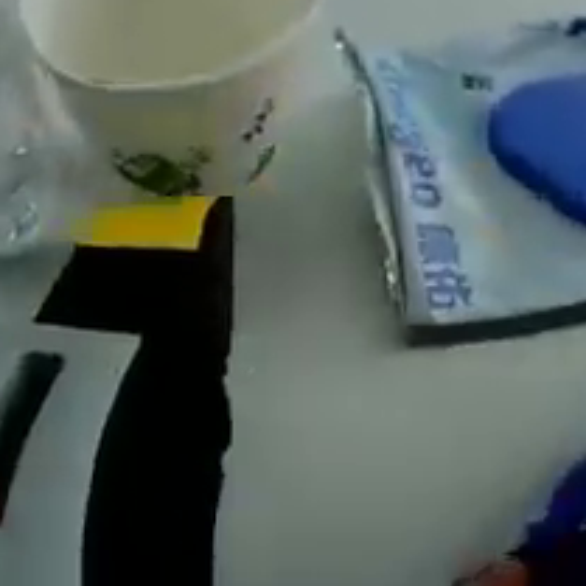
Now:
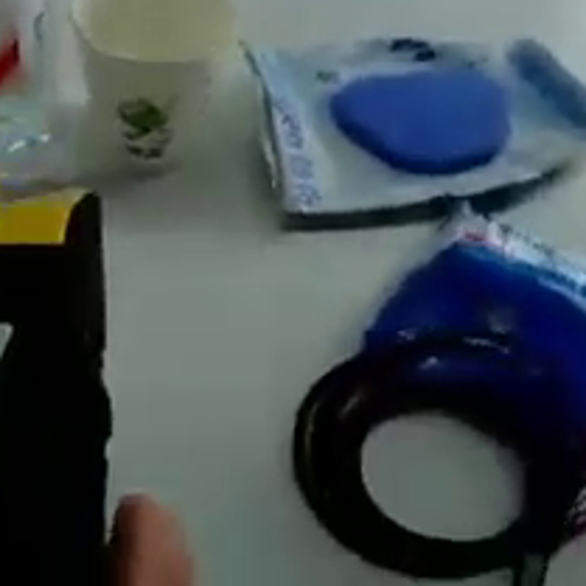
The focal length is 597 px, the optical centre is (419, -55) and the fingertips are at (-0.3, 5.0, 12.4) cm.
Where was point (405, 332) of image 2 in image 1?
out of view
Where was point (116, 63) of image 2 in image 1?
[95, 92]
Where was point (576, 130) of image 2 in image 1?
out of view
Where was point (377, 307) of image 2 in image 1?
[551, 482]
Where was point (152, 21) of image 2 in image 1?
[174, 12]
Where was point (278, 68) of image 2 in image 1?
[404, 76]
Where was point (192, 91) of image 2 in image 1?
[237, 131]
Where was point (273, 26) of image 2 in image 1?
[394, 12]
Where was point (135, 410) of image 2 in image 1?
out of view
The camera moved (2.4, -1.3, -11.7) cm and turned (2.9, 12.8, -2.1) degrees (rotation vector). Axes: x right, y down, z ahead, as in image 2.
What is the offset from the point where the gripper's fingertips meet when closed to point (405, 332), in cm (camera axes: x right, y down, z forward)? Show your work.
In image 1: out of view, so can't triangulate
Estimated depth ~ 20.5 cm
Right of the camera ~ -0.6 cm
Down from the camera ~ 15.7 cm
Offset = (right, down, depth) - fingertips = (-0.6, 15.7, 20.5) - (-0.3, 5.0, 12.4) = (-0.3, 10.7, 8.1) cm
Is that point where the fingertips would close? no
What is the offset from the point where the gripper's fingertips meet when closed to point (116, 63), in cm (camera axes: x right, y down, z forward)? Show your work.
In image 1: (95, 92)
Lens distortion: noticeable, but triangulation still works here
Corrected for the turn = (95, 92) rotated by (-2.9, -12.8, 2.1) degrees = (-120, 136)
Disparity in x = -120 - 116 = -236 px
Pixels from centre = -120 - 419 = -539 px
Depth = (focal length * move right - pixels from centre * move ahead) / disparity = (597 * 2.4 - (-539) * (-11.7)) / (-236) = (1432.8 - 6306.3) / (-236) = -4873.5 / (-236) = 20.7 cm
Right of the camera ~ -11.8 cm
Down from the camera ~ 4.6 cm
Offset = (right, down, depth) - fingertips = (-11.8, 4.6, 20.7) - (-0.3, 5.0, 12.4) = (-11.5, -0.4, 8.3) cm
Is that point where the fingertips would close? no
